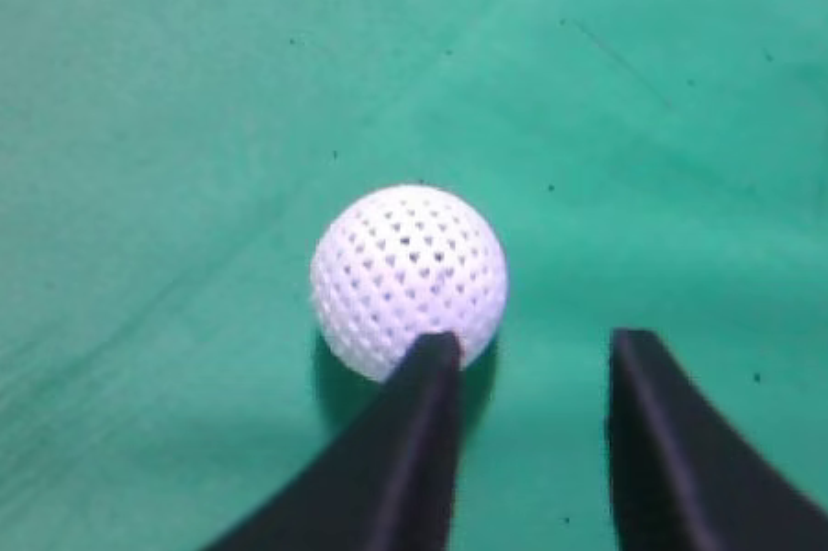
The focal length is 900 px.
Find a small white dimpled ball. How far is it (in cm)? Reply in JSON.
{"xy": [408, 263], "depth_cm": 16.7}
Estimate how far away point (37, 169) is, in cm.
20.3
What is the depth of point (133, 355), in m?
0.20
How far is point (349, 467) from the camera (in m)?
0.08
